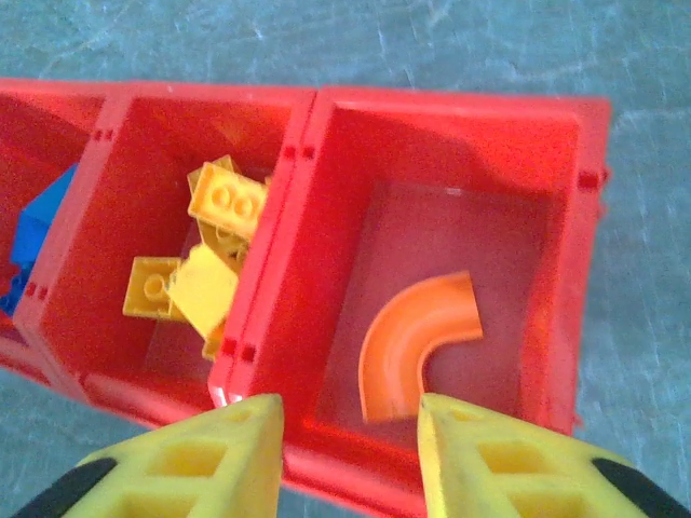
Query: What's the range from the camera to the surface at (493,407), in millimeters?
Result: 205 mm
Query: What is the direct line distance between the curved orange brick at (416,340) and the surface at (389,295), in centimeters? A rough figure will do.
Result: 4 cm
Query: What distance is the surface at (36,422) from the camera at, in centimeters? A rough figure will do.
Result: 28 cm
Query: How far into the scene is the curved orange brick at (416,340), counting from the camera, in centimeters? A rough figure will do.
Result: 21 cm
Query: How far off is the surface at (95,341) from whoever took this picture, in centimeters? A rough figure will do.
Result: 23 cm
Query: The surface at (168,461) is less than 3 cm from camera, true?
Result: no
